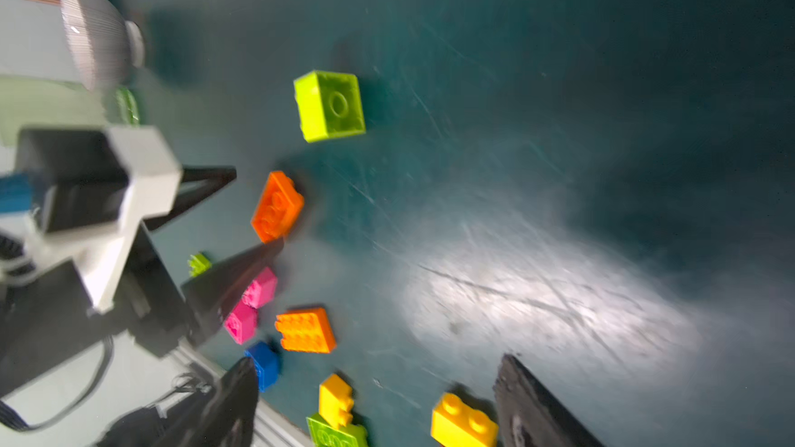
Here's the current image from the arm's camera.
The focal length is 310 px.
[request] Judging sizes from this photo as if everything were the same distance away, would you underestimate or overestimate the size of the magenta square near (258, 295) relative to the lime green square brick near (327, 92)?
a: overestimate b: underestimate
[reply] b
[request] If the camera fired its flash, would the lime green square brick near (327, 92) catch less of that light than the magenta square?
a: yes b: no
[reply] b
